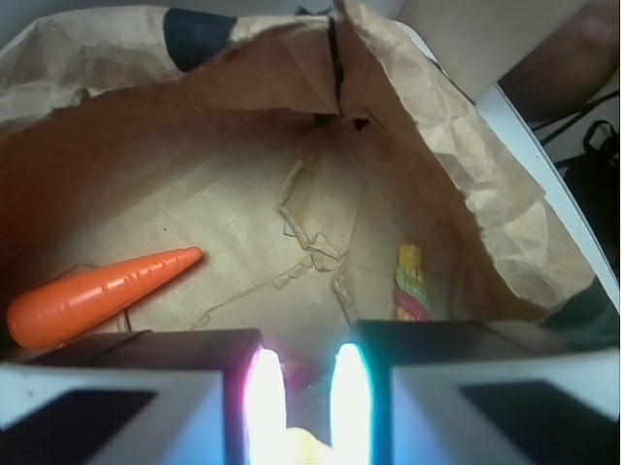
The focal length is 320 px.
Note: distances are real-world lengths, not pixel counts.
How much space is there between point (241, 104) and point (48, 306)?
0.127 meters

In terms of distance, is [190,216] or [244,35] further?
[190,216]

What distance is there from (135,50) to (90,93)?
25 millimetres

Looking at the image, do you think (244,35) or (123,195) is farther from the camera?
(123,195)

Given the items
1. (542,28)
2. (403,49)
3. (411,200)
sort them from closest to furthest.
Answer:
(403,49)
(542,28)
(411,200)

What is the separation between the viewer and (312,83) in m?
0.097

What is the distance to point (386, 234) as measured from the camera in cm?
18.5

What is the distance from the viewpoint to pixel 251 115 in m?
0.180

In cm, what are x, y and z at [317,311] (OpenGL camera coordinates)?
(1.2, -4.1, -17.6)

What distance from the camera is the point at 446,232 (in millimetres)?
180

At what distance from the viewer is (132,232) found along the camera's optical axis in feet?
0.561

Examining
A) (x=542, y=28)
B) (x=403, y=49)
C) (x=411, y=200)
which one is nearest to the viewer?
(x=403, y=49)

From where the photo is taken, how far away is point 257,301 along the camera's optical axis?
6.84 inches

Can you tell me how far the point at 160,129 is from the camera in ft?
0.529

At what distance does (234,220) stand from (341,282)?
0.226 feet

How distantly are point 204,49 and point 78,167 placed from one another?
0.367 feet

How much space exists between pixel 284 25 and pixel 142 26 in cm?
3.7

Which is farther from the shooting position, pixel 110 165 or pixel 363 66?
pixel 110 165

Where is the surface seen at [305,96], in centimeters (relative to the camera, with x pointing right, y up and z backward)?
(0.3, 4.8, -10.9)

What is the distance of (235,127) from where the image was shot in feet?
0.586

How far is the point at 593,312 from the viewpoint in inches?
3.01

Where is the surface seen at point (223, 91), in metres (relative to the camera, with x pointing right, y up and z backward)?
(-0.025, 0.051, -0.110)

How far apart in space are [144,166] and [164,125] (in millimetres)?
25
